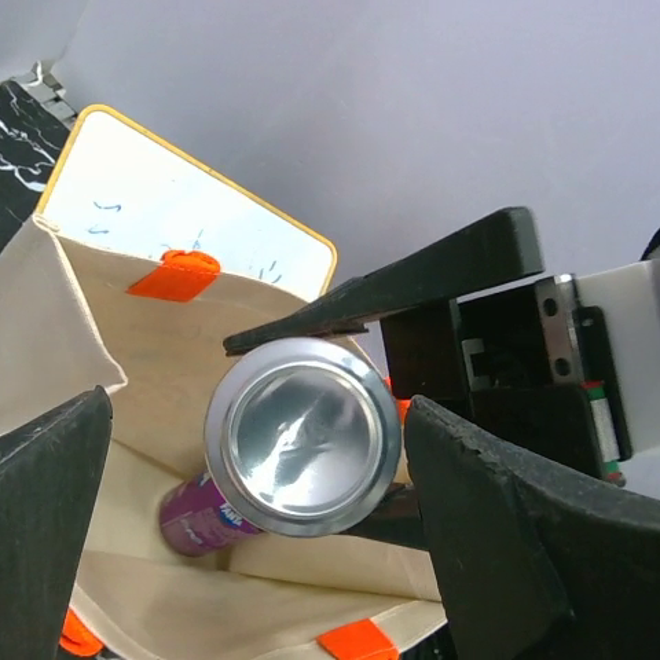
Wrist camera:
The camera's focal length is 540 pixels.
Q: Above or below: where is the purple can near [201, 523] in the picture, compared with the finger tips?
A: Below.
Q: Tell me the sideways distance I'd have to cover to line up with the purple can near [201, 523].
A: Left: 4.5 cm.
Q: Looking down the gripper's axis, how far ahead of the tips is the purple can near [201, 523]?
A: Approximately 8.0 cm.
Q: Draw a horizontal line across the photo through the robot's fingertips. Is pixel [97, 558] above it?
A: No.
